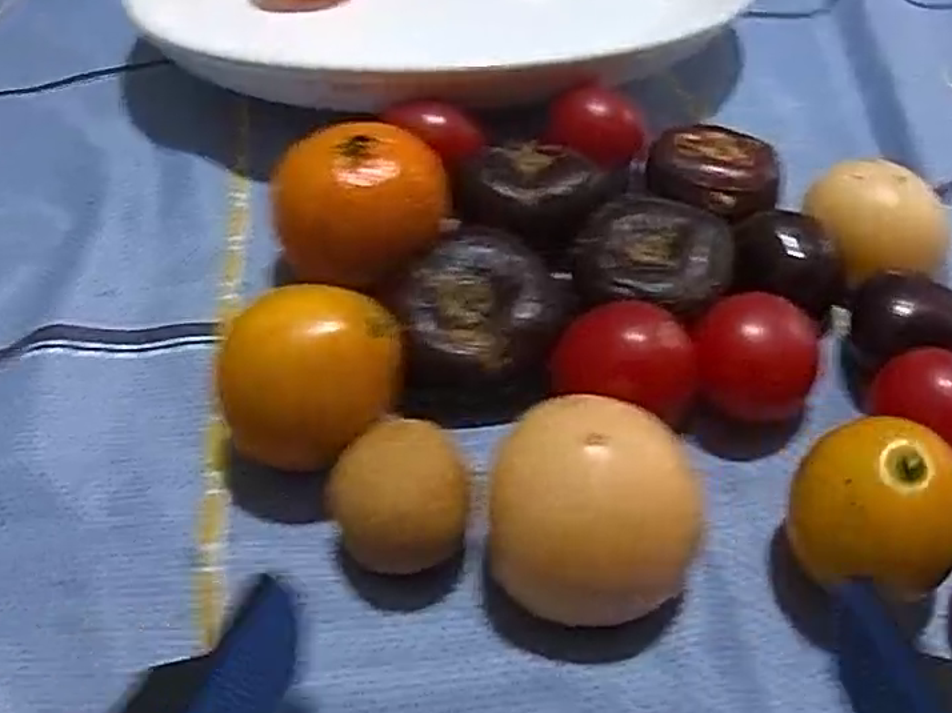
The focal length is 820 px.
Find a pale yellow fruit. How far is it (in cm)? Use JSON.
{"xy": [400, 485], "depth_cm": 14.0}
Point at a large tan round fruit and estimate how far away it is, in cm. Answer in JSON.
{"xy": [592, 509], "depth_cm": 13.0}
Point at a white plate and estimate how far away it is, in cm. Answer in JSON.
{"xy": [467, 16], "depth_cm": 30.7}
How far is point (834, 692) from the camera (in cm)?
13.8
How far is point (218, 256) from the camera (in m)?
0.21
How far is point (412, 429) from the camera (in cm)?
14.9
